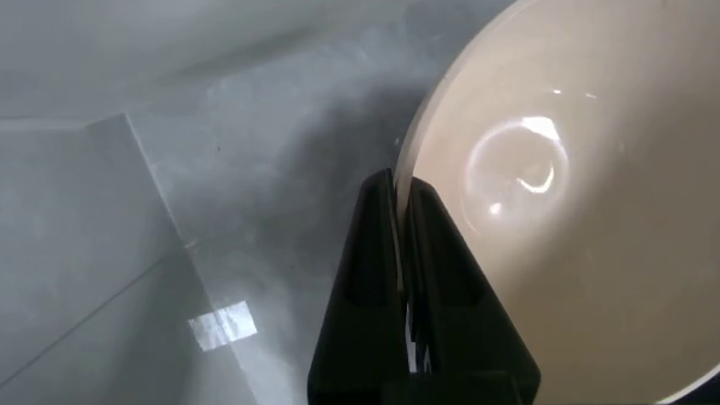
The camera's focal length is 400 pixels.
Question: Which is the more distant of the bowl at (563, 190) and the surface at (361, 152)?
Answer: the surface at (361, 152)

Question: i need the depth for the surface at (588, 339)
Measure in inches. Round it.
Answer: around 7 in

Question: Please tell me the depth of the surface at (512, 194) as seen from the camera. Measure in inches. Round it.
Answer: around 7 in

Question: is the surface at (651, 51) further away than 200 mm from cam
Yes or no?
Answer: no

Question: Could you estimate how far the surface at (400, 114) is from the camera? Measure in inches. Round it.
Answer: around 24 in

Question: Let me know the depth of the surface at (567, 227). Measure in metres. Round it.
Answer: around 0.19 m

